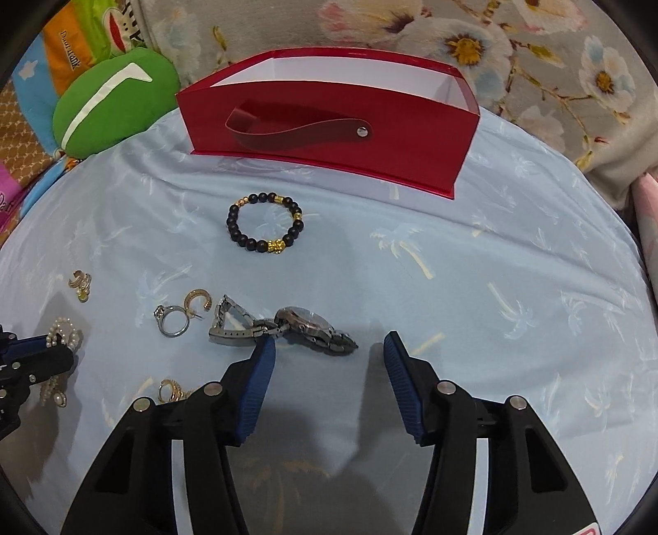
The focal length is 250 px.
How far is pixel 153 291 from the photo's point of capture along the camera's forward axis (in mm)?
140

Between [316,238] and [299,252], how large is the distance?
18 millimetres

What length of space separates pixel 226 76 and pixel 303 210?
279mm

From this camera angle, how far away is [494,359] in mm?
123

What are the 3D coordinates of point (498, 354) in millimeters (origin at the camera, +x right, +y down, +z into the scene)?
(101, 47, 125)

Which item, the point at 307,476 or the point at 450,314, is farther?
the point at 450,314

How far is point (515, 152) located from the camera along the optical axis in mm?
282

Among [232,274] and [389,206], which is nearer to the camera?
[232,274]

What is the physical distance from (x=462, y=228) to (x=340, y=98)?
0.149 meters

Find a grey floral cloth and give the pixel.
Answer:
[535,54]

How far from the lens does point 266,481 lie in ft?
0.271

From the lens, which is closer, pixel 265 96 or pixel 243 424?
pixel 243 424

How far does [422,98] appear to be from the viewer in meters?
0.153

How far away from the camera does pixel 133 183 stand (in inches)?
8.64

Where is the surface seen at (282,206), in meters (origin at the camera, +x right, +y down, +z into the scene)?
(-0.039, -0.056, 0.197)

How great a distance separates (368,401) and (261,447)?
0.179 feet

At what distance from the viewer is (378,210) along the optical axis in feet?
0.643

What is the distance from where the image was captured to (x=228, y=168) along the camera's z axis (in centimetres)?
23.6

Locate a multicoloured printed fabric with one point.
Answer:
(62, 45)
